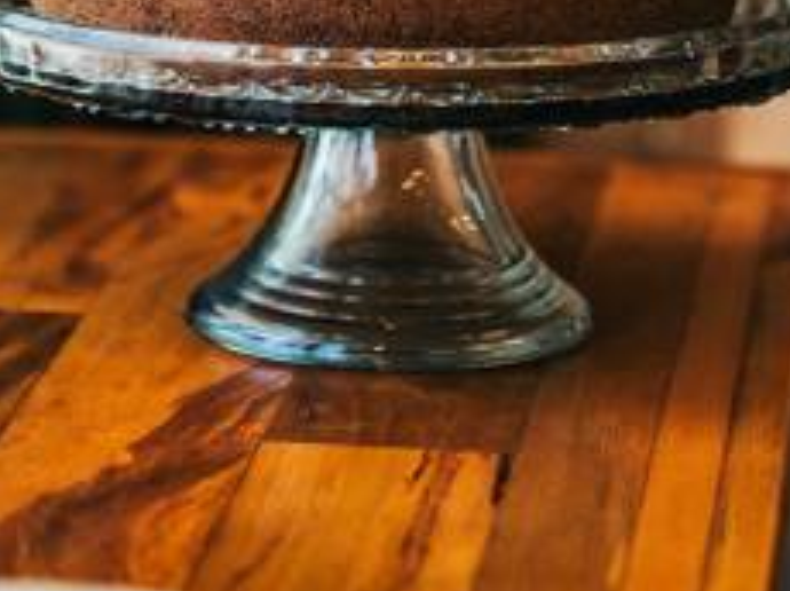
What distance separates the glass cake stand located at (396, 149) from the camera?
Around 1.49 meters
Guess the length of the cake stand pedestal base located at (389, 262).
Around 0.12 meters
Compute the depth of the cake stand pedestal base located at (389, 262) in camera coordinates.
Around 1.47 meters
